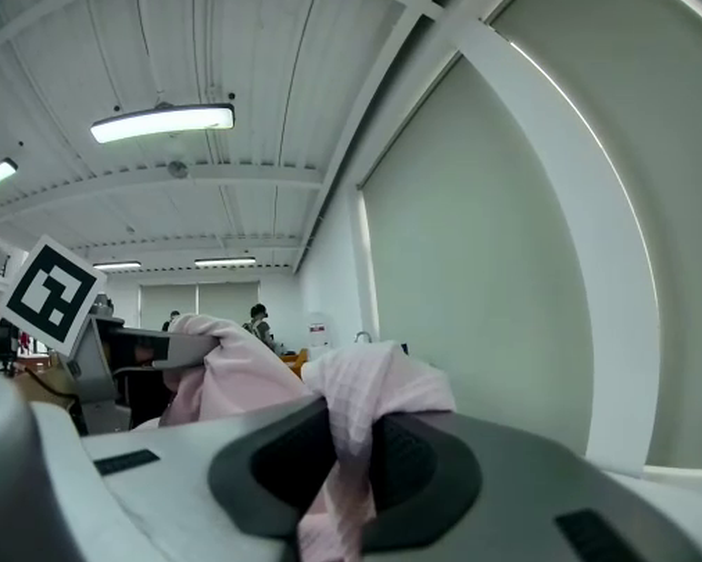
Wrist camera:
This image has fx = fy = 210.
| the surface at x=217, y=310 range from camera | 445.7 cm |
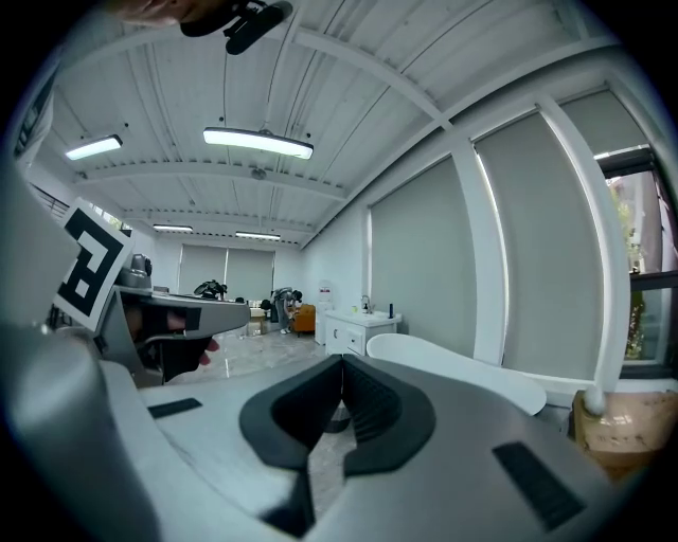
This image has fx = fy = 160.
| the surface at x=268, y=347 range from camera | 272.5 cm |
